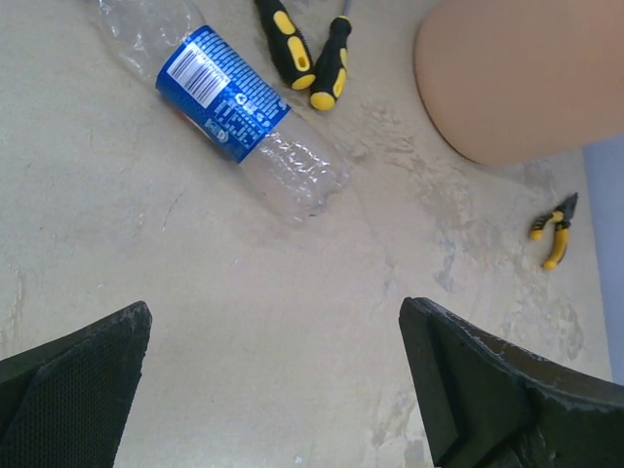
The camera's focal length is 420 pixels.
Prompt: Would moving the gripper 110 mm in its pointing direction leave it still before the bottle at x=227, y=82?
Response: Yes

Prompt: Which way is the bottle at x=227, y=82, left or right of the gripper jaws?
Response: left

